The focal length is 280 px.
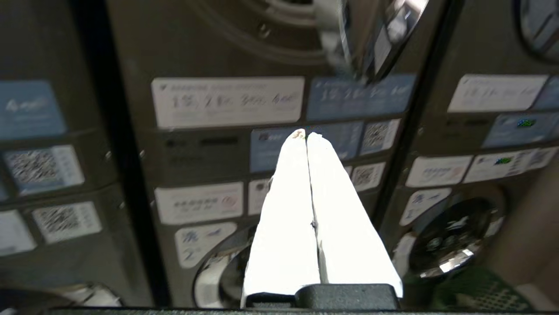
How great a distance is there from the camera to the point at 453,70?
0.700m

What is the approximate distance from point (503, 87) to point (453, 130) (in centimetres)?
15.8

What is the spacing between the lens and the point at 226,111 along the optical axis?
1.856ft

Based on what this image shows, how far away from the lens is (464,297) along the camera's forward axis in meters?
1.390

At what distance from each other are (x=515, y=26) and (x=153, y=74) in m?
0.797

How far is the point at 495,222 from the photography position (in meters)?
1.190

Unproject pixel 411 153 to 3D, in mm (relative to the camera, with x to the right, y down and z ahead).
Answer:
(383, -21, 844)

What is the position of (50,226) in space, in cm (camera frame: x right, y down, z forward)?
(-47.2, 13.5, 58.5)

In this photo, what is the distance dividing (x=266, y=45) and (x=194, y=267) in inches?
23.86

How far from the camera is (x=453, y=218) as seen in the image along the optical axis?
3.530 ft

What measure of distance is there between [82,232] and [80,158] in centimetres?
19.0

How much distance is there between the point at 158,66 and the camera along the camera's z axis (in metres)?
0.487

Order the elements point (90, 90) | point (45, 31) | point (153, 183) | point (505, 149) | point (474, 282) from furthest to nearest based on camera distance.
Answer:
point (474, 282) → point (505, 149) → point (153, 183) → point (90, 90) → point (45, 31)

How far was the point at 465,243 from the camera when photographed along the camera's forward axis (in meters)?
1.214

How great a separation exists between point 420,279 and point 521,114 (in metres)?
0.754

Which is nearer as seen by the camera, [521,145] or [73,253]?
[73,253]

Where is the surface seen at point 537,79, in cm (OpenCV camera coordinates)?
(69.0, -21.7, 76.8)

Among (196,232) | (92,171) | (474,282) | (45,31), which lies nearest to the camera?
(45,31)

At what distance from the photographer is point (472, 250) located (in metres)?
1.255

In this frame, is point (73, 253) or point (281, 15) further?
point (73, 253)

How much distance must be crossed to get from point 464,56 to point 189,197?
2.375 feet

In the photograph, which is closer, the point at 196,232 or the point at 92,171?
the point at 92,171

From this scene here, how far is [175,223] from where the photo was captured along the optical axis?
0.687 meters
